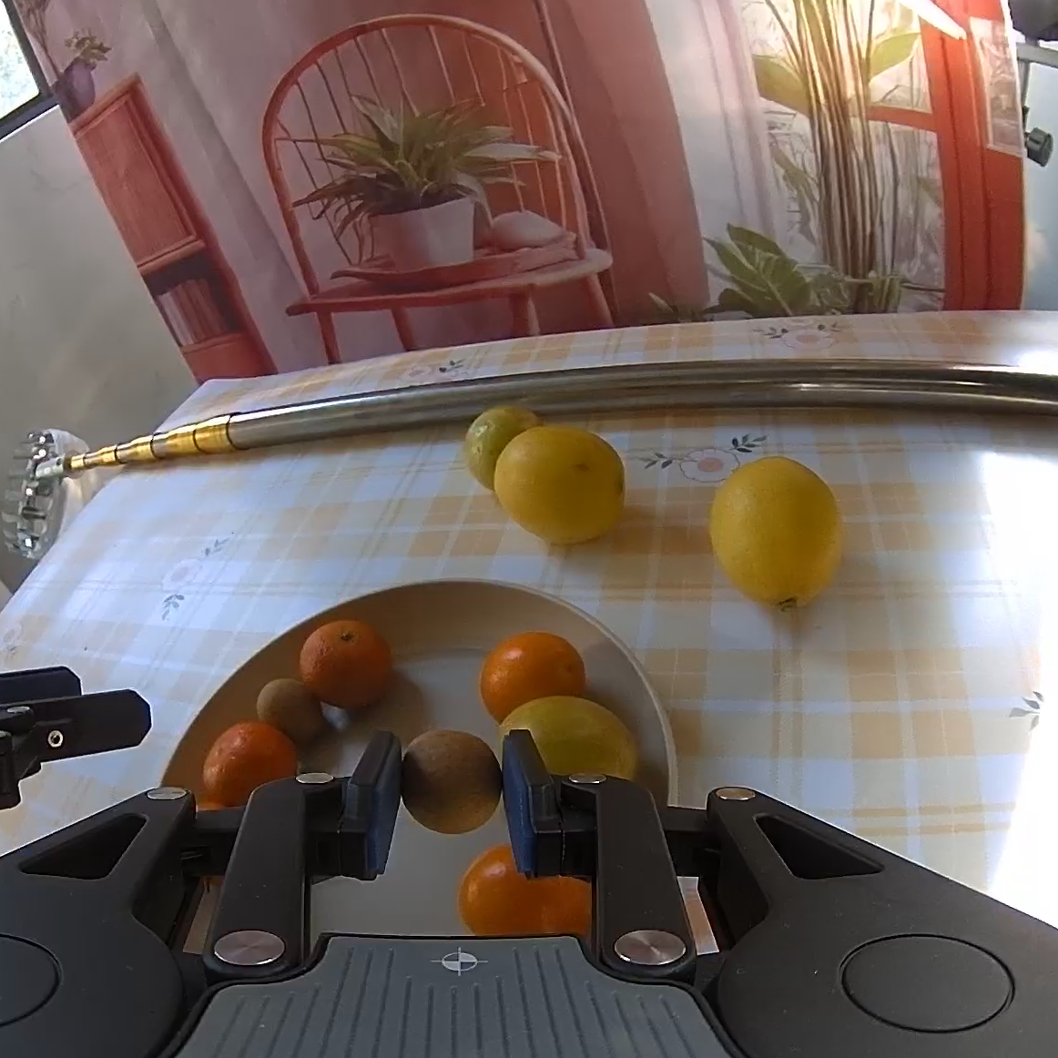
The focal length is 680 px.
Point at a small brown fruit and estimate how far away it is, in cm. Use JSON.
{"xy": [450, 791], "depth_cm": 12.3}
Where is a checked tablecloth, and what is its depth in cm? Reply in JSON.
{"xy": [939, 682], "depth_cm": 20.4}
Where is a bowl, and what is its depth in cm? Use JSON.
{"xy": [652, 709], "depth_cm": 21.4}
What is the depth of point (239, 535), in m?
0.42
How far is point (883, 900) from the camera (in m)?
0.06
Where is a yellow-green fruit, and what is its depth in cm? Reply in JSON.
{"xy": [579, 737], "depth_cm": 19.4}
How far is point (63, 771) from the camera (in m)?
0.32
